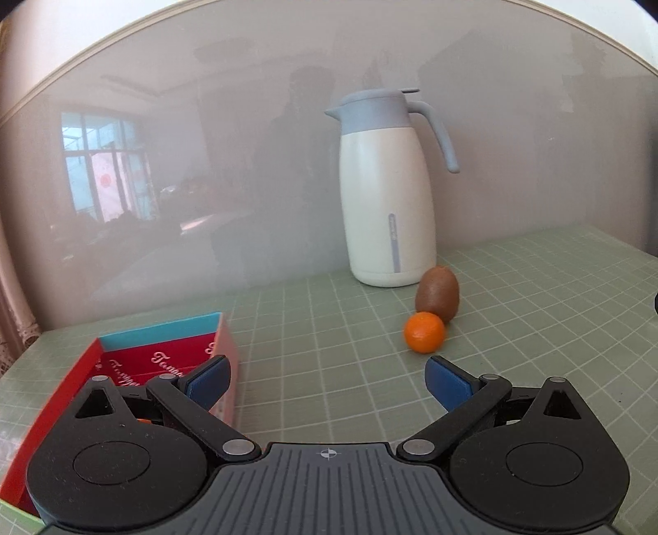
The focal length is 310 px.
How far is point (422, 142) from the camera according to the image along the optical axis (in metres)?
0.46

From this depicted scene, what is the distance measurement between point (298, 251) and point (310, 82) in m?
0.28

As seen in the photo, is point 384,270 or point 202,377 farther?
point 384,270

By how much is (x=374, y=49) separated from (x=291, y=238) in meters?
0.35

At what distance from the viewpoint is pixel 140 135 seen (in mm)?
407

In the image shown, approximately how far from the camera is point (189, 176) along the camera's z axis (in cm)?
44.4

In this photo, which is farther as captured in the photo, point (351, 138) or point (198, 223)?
point (198, 223)

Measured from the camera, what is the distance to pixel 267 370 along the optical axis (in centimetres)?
29.0

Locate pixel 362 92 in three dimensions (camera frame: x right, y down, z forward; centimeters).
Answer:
(4.3, -23.8, 32.8)

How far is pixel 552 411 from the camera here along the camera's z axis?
7.4 centimetres

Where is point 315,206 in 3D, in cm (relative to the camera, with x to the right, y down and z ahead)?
(-2.1, -12.3, 48.2)

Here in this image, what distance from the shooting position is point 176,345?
0.29m

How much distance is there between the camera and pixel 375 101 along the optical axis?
1.082 feet

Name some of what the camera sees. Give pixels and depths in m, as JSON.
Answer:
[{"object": "bench", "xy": [329, 341], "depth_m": 0.320}, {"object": "white jug", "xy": [389, 193], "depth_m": 0.362}, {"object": "brown kiwi", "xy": [436, 293], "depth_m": 0.287}, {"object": "red box", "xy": [123, 370], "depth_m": 0.291}]

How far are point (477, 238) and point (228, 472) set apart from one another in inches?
22.40

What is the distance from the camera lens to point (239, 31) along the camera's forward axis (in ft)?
1.19

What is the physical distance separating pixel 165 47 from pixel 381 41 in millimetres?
368

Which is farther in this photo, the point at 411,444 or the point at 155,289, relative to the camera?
the point at 155,289
